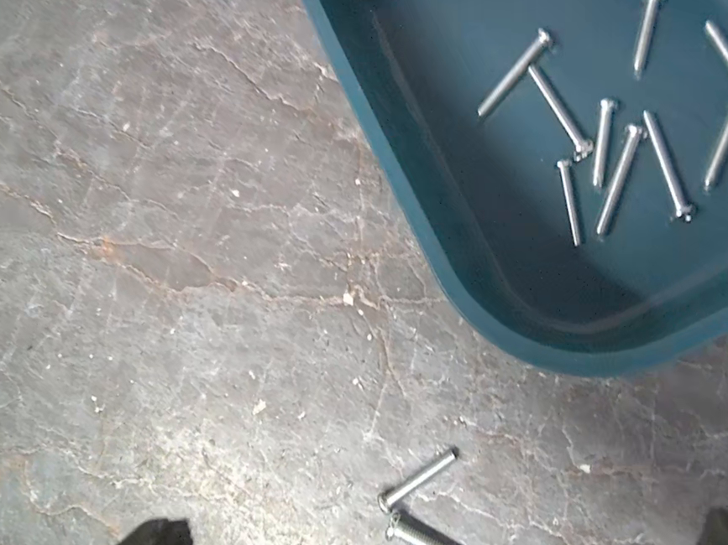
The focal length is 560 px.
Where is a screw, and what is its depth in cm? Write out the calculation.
Location: (544, 38)
Endpoints: (481, 118), (549, 32)
Span in the image = sqrt((549 - 481)^2 + (118 - 32)^2) = 110 px
Actual span: about 4.6 cm
Depth = focal length * actual span / span in the image = 560 * 4.6 / 110 = 23.4 cm
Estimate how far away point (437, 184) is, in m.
0.23
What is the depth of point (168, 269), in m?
0.26
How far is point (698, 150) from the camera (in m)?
0.22
